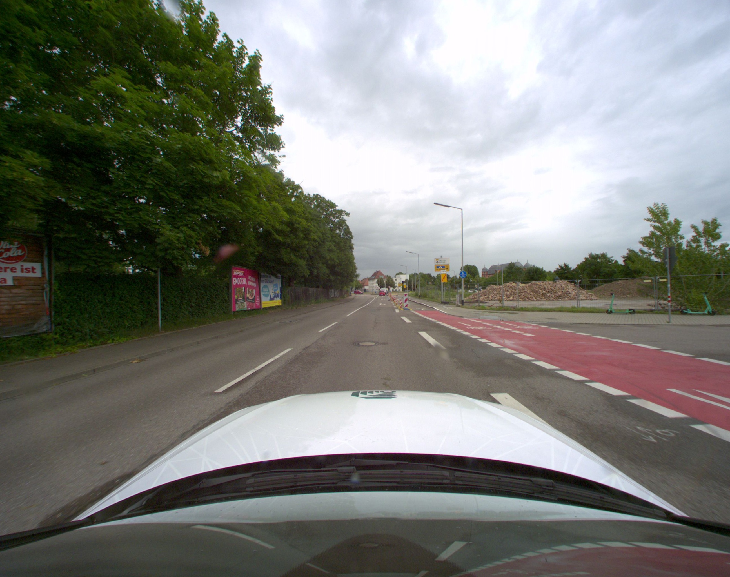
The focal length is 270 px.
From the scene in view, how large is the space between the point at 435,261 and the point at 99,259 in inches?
1061

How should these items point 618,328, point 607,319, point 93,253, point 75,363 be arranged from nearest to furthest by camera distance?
point 75,363 → point 93,253 → point 618,328 → point 607,319

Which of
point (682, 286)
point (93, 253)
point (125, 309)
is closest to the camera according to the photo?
point (93, 253)

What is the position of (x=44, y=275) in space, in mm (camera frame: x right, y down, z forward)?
(-8362, -280, 7019)

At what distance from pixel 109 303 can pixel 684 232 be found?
27.8 metres

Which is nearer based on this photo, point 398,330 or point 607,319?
point 398,330

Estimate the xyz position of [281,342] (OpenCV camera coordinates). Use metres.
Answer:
(-2.59, 1.61, 8.00)

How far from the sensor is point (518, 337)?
8095mm

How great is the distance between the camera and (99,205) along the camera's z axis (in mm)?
6869

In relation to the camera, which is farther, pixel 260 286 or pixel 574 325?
pixel 260 286

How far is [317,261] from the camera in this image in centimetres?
2693

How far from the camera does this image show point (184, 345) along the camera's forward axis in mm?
8089

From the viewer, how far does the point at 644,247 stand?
16798mm

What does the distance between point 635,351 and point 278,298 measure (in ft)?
68.5

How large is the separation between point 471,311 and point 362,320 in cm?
899

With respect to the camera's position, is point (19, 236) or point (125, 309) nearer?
point (19, 236)

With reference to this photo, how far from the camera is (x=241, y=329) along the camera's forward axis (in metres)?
11.3

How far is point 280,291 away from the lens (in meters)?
22.6

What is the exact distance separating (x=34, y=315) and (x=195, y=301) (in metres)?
5.79

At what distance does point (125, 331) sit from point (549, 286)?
37.9 m

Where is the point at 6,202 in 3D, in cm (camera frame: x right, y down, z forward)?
(-627, -143, 470)

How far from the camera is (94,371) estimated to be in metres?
5.56

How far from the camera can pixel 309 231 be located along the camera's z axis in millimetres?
19770
